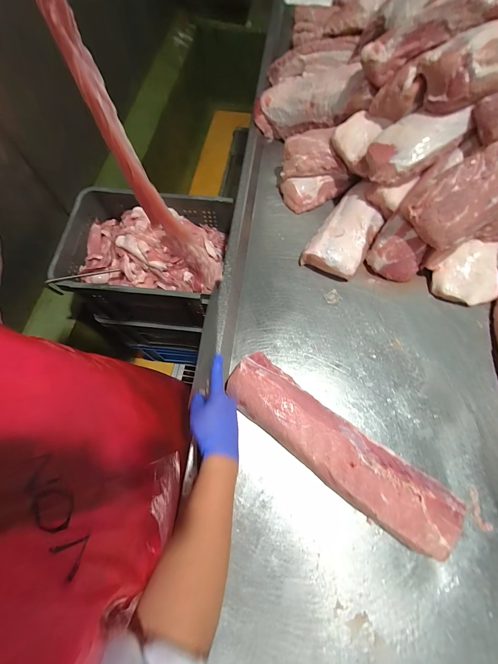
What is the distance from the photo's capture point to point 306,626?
17.14 inches

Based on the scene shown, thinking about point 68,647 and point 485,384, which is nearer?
point 68,647

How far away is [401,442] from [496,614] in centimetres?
27.0

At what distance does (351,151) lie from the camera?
2.218ft

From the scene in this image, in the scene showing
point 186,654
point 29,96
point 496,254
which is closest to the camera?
point 186,654

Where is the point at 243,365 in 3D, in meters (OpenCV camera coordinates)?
(-0.011, 0.064, 0.536)

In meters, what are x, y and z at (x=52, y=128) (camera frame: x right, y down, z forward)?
(-0.714, -0.739, 1.000)

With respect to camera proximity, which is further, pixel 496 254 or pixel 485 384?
pixel 496 254

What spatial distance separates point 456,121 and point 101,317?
1103 mm

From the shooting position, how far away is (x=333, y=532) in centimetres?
47.9

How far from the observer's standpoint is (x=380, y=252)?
660 millimetres

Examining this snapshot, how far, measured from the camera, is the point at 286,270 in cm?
69.5

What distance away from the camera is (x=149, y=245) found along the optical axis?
770 millimetres

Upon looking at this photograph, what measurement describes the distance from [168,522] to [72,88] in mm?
1252

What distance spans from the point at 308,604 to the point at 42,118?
5.010 ft

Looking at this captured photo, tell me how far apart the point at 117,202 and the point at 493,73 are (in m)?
0.964

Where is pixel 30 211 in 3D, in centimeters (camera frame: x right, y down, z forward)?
(-84.3, -46.4, 106.0)

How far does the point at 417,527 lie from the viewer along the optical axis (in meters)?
0.445

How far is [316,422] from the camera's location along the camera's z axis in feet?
1.638

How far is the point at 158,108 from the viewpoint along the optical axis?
137.1 centimetres

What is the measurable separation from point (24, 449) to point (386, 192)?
2.487 feet

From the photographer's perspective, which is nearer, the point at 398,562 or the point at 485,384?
the point at 398,562

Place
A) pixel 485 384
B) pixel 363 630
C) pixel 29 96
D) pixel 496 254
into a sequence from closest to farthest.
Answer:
pixel 363 630
pixel 485 384
pixel 496 254
pixel 29 96
